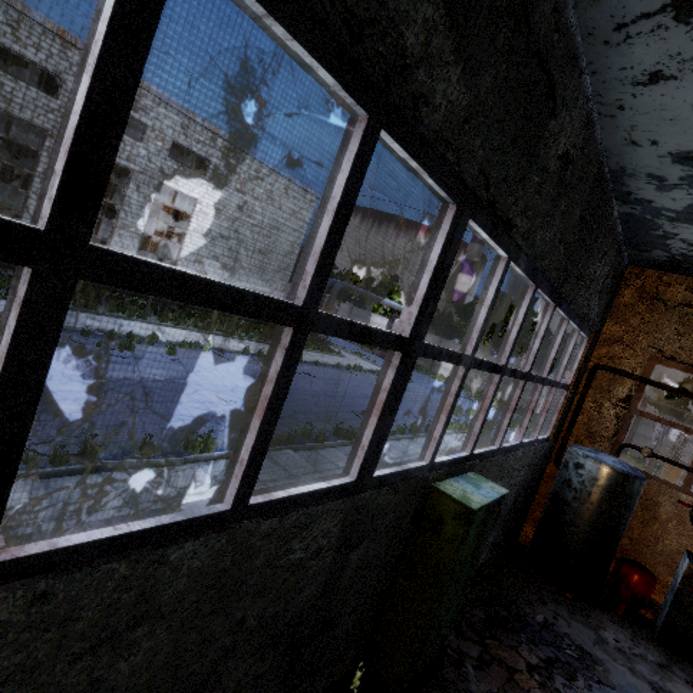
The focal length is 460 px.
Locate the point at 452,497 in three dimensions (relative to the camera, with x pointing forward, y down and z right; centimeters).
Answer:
(488, 152, 105)

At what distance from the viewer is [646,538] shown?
1032cm

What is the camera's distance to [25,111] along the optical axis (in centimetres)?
1913

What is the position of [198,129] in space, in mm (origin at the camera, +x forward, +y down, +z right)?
(26063, -12949, -8884)

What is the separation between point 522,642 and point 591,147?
7013 millimetres

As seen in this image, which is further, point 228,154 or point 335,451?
point 228,154

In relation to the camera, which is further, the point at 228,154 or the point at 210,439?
the point at 228,154

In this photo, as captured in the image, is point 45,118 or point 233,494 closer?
point 233,494

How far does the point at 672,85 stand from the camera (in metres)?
4.42

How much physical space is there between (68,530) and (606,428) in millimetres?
11370

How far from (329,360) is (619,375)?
21000mm

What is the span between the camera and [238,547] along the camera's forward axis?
2.67 meters

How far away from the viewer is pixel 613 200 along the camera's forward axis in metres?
7.41

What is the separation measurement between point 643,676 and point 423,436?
11145 millimetres

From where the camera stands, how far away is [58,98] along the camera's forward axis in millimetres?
20027

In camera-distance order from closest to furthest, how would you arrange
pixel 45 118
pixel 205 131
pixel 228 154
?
pixel 45 118 → pixel 205 131 → pixel 228 154

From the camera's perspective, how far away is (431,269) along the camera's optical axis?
138 inches

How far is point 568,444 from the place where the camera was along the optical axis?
36.8 feet

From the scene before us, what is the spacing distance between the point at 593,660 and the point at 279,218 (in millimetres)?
30889

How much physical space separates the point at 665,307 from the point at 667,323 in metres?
0.35

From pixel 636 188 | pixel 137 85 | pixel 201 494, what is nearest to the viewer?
pixel 137 85

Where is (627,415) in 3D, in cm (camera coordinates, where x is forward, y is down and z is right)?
(1072, 147, 610)

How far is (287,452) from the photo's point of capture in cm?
1142
